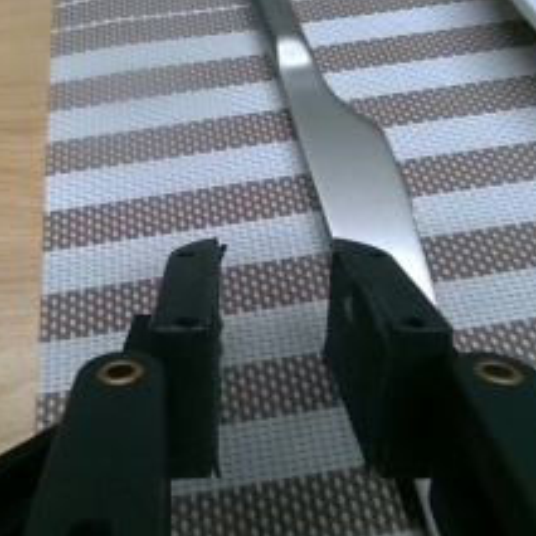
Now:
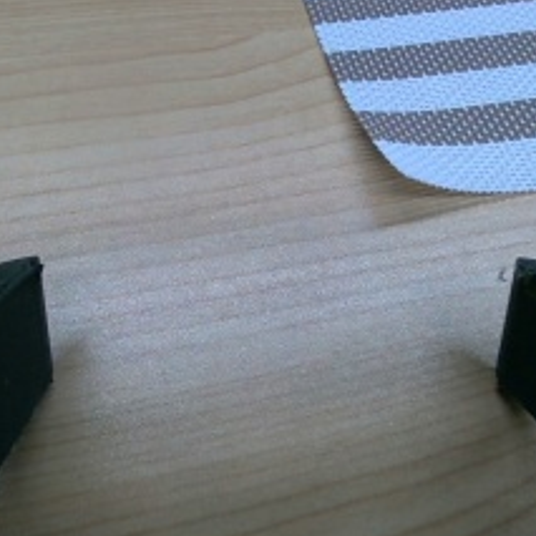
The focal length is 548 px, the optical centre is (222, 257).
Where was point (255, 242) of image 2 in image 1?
out of view
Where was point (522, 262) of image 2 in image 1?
on the gripper
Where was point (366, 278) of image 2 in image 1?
out of view
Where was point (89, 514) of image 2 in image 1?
out of view
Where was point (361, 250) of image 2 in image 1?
out of view
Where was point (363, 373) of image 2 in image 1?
out of view
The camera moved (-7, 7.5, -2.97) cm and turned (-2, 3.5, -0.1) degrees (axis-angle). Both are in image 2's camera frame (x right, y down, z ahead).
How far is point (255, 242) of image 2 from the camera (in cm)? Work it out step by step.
Same point in image 1: out of view, so can't triangulate
Depth ≈ 11.4 cm
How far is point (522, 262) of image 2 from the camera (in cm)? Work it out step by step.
Same point in image 1: it moves with the camera, so can't triangulate
Depth ≈ 8.6 cm
